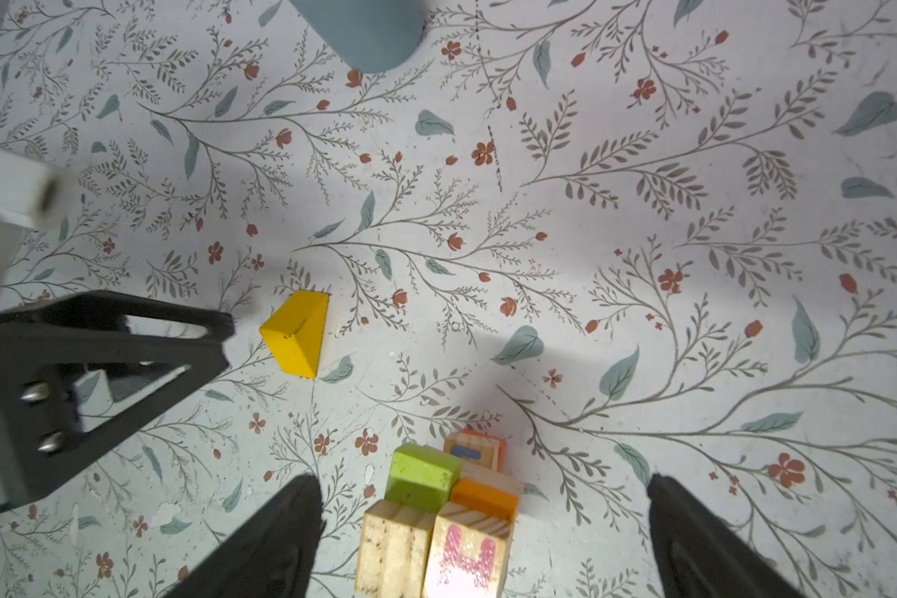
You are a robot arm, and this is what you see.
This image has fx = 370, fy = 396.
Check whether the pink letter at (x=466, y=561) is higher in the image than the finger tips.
No.
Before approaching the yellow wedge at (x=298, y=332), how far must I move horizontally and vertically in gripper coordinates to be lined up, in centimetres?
Aligning the claw with the yellow wedge at (x=298, y=332) in the gripper frame takes 12.3 centimetres to the left and 5.2 centimetres down.
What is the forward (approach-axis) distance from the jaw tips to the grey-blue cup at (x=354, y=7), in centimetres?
Around 21.3 centimetres forward.
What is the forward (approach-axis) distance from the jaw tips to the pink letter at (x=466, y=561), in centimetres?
Around 2.2 centimetres forward.
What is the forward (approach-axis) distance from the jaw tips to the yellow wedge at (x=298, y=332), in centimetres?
Around 15.0 centimetres forward.
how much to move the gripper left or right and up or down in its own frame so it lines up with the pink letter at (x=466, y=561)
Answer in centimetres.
In gripper coordinates, pointing the fingers straight at the pink letter at (x=466, y=561) calls for a shift of 0.6 centimetres to the left and 6.6 centimetres down.
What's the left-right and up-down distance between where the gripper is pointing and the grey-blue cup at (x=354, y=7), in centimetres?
Just 7.7 centimetres to the left and 12.7 centimetres up.
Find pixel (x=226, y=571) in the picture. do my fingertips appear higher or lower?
In the picture, the fingertips appear higher than pixel (x=226, y=571).
